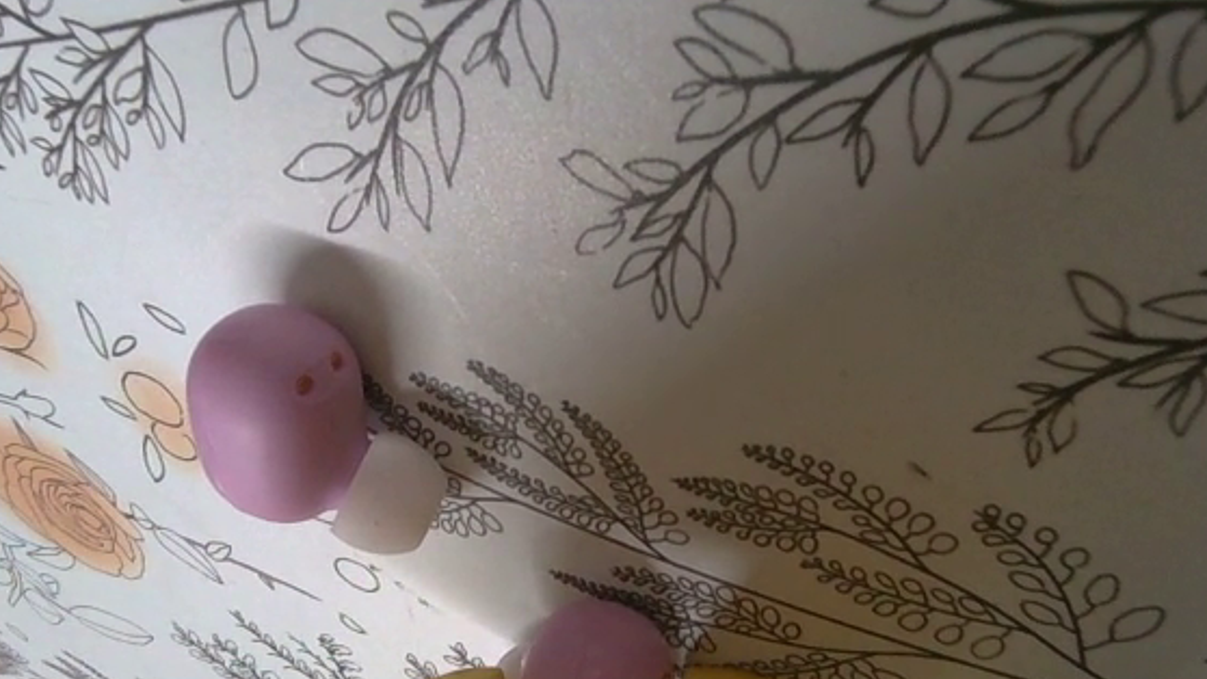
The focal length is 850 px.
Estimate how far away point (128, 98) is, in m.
0.074
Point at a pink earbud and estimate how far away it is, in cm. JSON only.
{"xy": [277, 405], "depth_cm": 7.2}
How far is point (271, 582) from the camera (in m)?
0.115
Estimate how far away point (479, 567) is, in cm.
9.4
